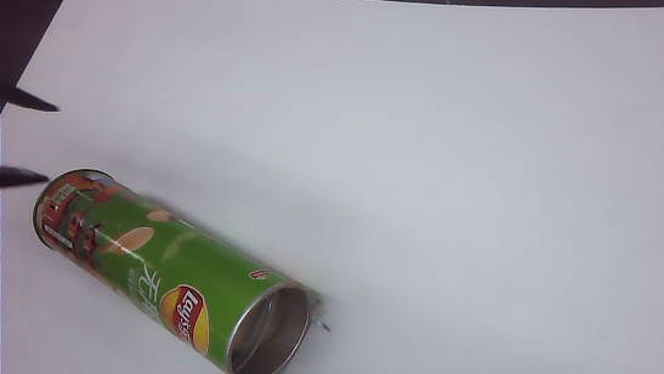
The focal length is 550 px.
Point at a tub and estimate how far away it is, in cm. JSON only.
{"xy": [164, 276], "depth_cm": 33.2}
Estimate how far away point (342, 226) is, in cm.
39.0
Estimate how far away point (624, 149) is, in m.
0.34
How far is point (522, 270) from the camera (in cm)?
33.9
